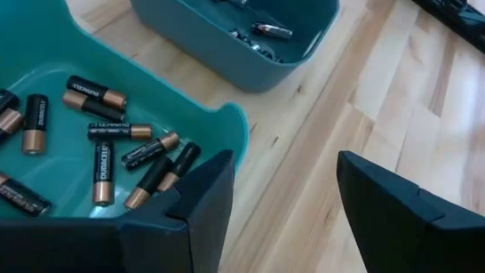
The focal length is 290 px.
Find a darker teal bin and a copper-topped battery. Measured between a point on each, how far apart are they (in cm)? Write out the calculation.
Darker teal bin: pixel (194, 20), depth ≈ 24.9 cm
Copper-topped battery: pixel (88, 87), depth ≈ 24.7 cm
Difference across the image ≈ 10.9 cm
Depth difference = 24.9 - 24.7 = 0.2 cm
Straight-line distance = sqrt(difference across the image^2 + depth difference^2) = sqrt(10.9^2 + 0.2^2) = 10.9 cm
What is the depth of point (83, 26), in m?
0.286
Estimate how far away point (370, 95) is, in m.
0.378
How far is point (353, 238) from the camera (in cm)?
28.4
